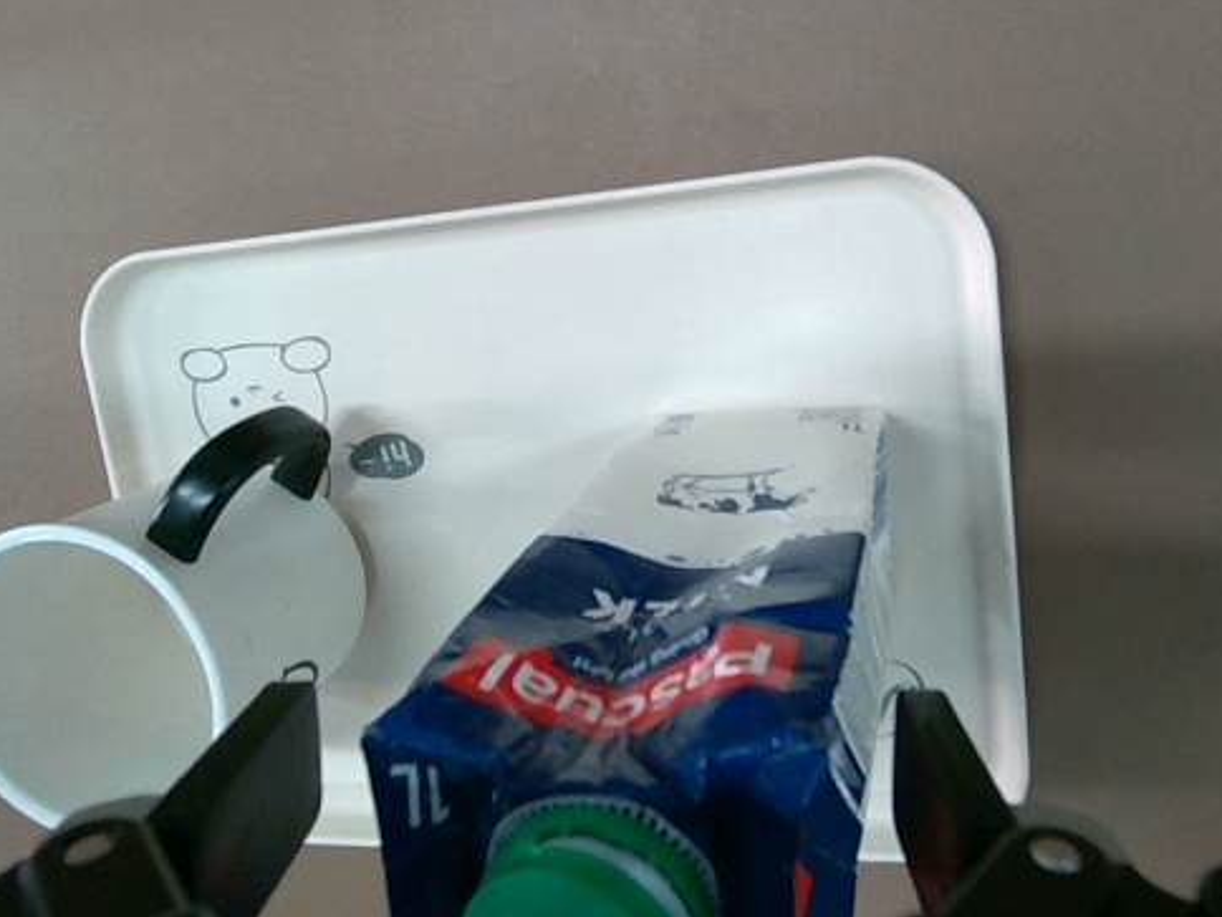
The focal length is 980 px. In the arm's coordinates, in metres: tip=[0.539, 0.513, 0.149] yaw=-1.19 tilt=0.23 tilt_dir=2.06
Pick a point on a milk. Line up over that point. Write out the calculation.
Milk: pixel (675, 680)
Going straight down, the gripper lands at: (616, 713)
Gap right in the picture ≈ 0.014 m
Gap up in the picture ≈ 0.015 m
Picture right, in the arm's axes = (cos(yaw), sin(yaw)) = (cos(-1.19), sin(-1.19)) = (0.372, -0.928)
Picture up, in the arm's axes = (-sin(yaw), cos(yaw)) = (0.928, 0.372)
Move = gap right × picture right + gap up × picture up = 0.014 × (0.372, -0.928) + 0.015 × (0.928, 0.372) = (0.019, -0.007) m
New position = tip + move = (0.539, 0.513) + (0.019, -0.007) = (0.558, 0.506) m
Length of the move = √(0.019² + (-0.007)²) = 0.02025 m
Lined up before moving (within 0.02 m)? 0.02025 ≥ 0.02, so no
